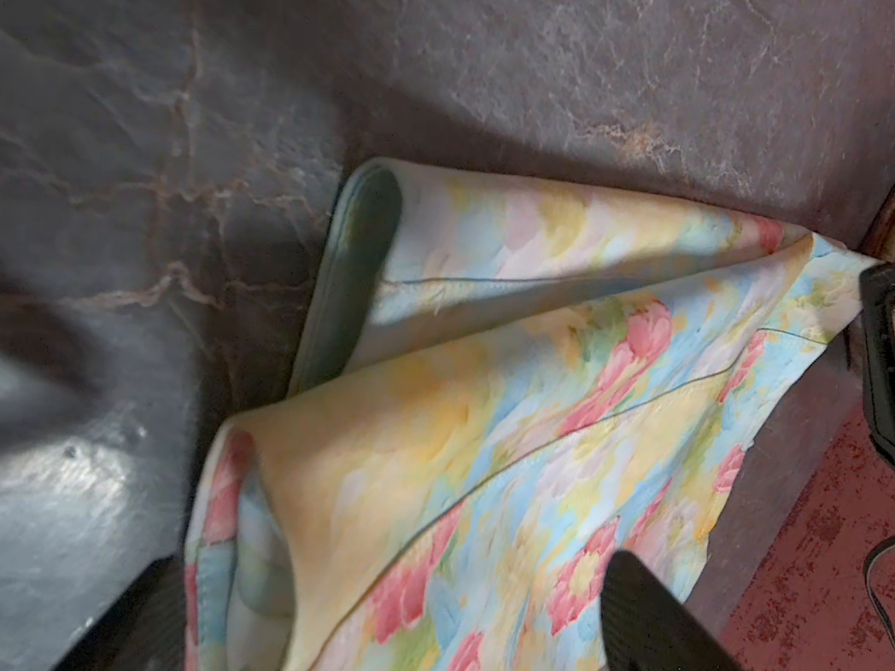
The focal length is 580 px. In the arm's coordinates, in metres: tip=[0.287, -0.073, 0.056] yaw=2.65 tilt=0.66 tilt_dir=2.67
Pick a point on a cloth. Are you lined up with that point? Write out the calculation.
Cloth: pixel (555, 349)
Spot straight below the gripper: (347, 540)
Gap right in the picture ~ 0.067 m
Gap up in the picture ~ 0.005 m
Picture right, in the arm's axes = (cos(yaw), sin(yaw)) = (cos(2.65), sin(2.65)) = (-0.882, 0.472)
Picture up, in the arm's axes = (-sin(yaw), cos(yaw)) = (-0.472, -0.882)
Move = gap right * picture right + gap up * picture up = 0.067 * (-0.882, 0.472) + 0.005 * (-0.472, -0.882) = (-0.061, 0.027) m
Goal = tip + move = (0.287, -0.073) + (-0.061, 0.027) = (0.226, -0.046) m
Distance to move = sqrt((-0.061)**2 + 0.027**2) = 0.067 m
Lined up (within 0.02 m)? 0.067 >= 0.02, so no
